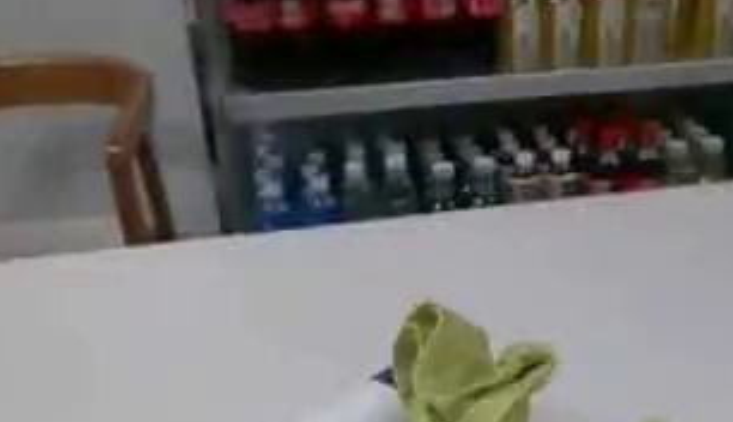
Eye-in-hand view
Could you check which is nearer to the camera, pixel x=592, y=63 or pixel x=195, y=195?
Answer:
pixel x=592, y=63
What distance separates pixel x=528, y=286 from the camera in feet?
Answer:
1.6
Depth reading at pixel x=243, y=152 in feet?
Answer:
5.1
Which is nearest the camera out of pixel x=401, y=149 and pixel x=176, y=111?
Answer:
pixel x=401, y=149
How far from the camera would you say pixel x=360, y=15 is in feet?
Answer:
4.2
